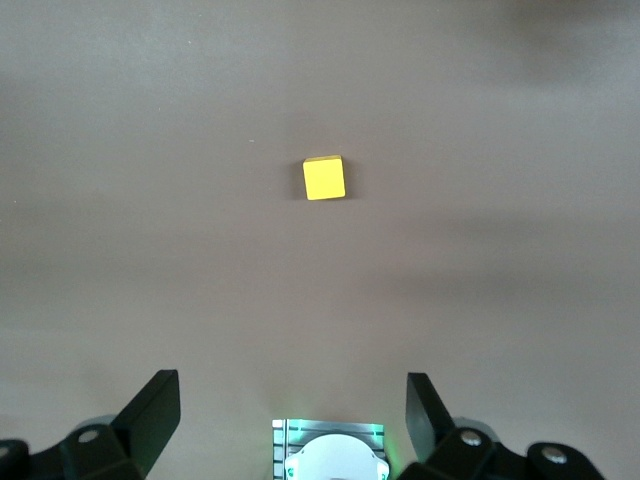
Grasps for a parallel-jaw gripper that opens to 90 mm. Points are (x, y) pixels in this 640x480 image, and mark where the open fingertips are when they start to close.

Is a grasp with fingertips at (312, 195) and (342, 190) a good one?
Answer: No

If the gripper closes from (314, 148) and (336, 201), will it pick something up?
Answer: Yes

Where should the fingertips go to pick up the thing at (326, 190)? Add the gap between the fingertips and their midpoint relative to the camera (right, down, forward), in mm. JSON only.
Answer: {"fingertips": [[299, 178], [350, 173]], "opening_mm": 69, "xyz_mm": [4, -88, 522]}

